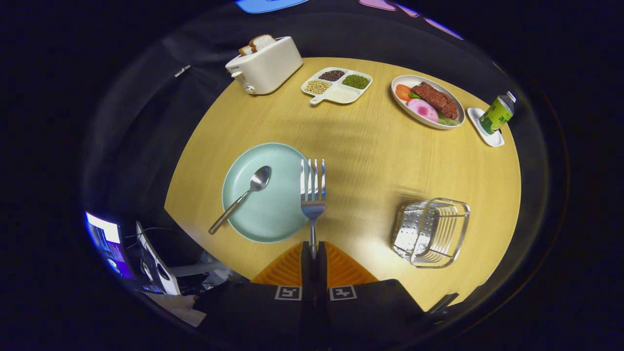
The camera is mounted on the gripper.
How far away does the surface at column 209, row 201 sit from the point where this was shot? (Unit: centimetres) 32.5 centimeters.
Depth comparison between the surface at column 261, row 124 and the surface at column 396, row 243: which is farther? The surface at column 261, row 124.
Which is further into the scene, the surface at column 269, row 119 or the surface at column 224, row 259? The surface at column 269, row 119.
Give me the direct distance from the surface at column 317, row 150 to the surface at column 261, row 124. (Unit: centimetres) 17.4 centimeters.
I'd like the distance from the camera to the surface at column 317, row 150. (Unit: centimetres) 30.2 centimeters.
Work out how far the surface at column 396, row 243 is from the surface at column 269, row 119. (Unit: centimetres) 39.8 centimeters.
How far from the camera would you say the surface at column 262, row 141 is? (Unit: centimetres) 33.7 centimeters.
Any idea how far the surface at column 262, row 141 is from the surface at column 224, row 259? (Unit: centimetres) 32.5 centimeters.
